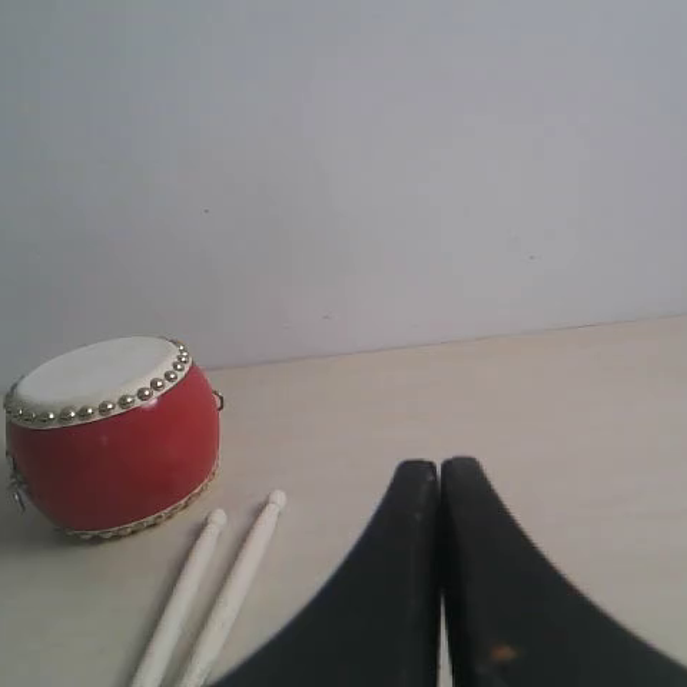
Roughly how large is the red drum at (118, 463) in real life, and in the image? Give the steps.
Actual span ≈ 14.2 cm
Endpoints: (102, 342), (128, 532)
Span in pixels = √((128 - 102)² + (532 - 342)²) = 192 px
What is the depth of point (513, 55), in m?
0.596
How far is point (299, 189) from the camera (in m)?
0.645
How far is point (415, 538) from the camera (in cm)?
9.0
